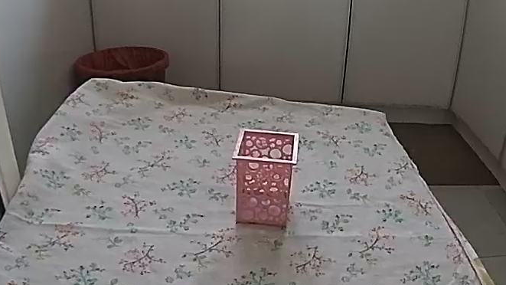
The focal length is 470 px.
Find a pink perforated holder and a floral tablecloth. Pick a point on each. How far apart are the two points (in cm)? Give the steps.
Pink perforated holder: pixel (266, 188), depth ≈ 58.4 cm
Floral tablecloth: pixel (174, 230), depth ≈ 60.4 cm
Difference in the image plane ≈ 12.9 cm
Depth difference = 60.4 - 58.4 = 2.0 cm
Distance = √(difference in the image plane² + depth difference²) = √(12.9² + 2.0²) = 13.1 cm
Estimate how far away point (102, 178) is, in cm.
69.8
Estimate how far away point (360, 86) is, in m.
1.497
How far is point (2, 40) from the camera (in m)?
0.800
